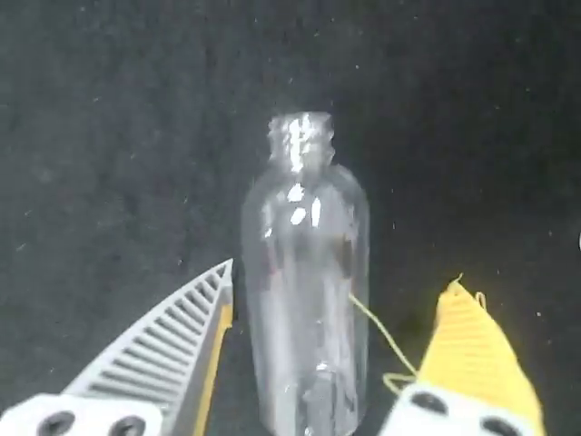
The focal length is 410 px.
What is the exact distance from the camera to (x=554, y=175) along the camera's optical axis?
141mm

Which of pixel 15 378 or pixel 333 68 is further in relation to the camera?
pixel 15 378

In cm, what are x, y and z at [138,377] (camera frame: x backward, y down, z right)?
(-8.4, 3.3, -2.9)

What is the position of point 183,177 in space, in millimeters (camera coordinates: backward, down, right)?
(-147, -13, -34)

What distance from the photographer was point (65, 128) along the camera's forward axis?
14.4cm

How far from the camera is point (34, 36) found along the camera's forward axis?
13.4 cm

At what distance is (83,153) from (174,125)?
3.5 centimetres

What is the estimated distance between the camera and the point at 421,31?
12.8 centimetres

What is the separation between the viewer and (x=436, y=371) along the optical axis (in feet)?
0.287

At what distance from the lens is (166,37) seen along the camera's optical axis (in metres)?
0.132

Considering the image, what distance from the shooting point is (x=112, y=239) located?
0.158 m

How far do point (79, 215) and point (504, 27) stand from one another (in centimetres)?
15.7

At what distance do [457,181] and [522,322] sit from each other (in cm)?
6.6

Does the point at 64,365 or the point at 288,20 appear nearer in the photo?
the point at 288,20

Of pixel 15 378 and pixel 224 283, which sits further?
pixel 15 378

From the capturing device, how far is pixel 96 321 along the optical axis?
172 millimetres

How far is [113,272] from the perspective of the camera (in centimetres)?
16.2

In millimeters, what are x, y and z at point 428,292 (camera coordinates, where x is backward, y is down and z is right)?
(-159, 30, 57)

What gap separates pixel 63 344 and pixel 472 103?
0.185 meters

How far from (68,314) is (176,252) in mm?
56

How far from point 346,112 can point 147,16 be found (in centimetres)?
7.0
